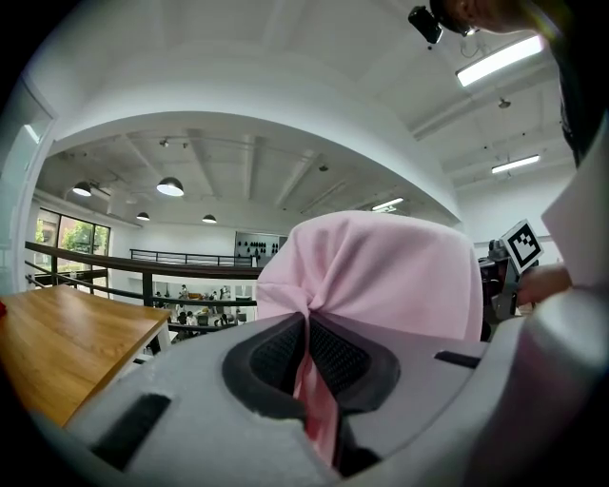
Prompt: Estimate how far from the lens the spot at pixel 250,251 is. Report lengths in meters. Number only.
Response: 6.66

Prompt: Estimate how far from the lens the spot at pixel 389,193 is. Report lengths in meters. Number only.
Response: 4.76

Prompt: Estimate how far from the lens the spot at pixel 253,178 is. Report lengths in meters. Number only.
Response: 4.87

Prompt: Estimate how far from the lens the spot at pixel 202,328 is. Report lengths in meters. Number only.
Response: 0.79

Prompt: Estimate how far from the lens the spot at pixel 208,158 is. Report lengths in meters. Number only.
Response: 3.55

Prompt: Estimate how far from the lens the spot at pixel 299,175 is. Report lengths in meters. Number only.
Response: 4.42

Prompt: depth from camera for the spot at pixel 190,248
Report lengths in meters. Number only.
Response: 5.44

